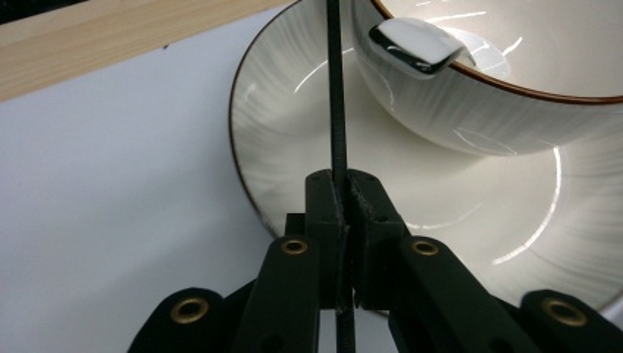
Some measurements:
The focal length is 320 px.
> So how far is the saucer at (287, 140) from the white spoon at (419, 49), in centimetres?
Roughly 9.1 centimetres.
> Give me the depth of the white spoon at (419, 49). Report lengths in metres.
I'd say 0.067 metres.
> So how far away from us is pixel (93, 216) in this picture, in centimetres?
Close to 14.1 centimetres.
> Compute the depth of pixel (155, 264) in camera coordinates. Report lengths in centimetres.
Roughly 13.3 centimetres.
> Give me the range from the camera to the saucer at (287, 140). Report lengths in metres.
It's roughly 0.151 metres from the lens.
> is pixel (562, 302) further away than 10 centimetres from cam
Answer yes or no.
No.
